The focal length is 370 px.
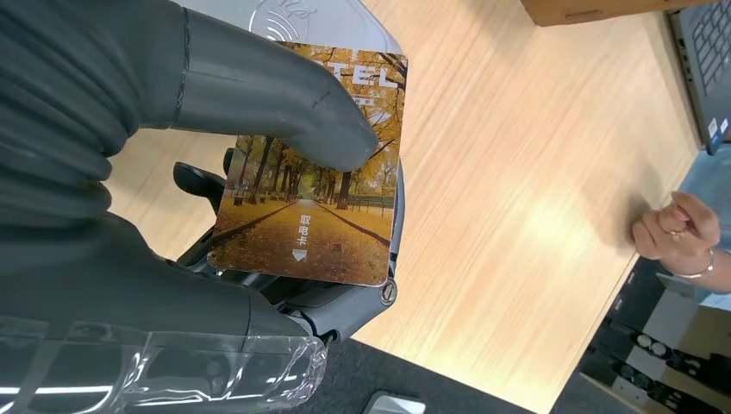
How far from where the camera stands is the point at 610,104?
1.195 feet

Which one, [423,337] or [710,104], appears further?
[710,104]

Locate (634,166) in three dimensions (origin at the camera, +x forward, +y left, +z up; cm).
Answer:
(42.1, -30.9, 5.3)

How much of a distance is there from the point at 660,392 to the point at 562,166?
1.97m

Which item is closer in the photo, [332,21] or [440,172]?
[332,21]

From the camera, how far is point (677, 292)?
2478mm

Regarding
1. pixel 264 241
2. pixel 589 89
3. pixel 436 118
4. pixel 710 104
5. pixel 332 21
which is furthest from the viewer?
pixel 710 104

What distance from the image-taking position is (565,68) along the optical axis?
0.32 meters

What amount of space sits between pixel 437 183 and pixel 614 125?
0.23 meters

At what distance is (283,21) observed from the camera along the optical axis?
192 mm

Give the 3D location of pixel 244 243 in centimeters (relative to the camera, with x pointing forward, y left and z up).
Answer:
(11.8, 3.8, -1.0)

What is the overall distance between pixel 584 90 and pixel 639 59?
0.285 feet

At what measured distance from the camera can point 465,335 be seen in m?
0.35

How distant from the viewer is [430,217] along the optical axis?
28.4 cm

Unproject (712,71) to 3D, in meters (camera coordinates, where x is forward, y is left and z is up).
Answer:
(0.419, -0.396, 0.160)

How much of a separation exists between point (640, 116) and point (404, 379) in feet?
4.46

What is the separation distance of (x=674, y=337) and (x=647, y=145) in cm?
269.2

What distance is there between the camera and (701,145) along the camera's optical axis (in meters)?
0.49

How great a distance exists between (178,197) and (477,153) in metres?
0.21

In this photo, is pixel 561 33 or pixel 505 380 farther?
pixel 505 380

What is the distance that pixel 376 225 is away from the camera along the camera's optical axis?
4.64 inches

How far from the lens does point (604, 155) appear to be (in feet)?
1.26

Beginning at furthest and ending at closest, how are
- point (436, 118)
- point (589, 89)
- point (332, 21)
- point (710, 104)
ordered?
1. point (710, 104)
2. point (589, 89)
3. point (436, 118)
4. point (332, 21)
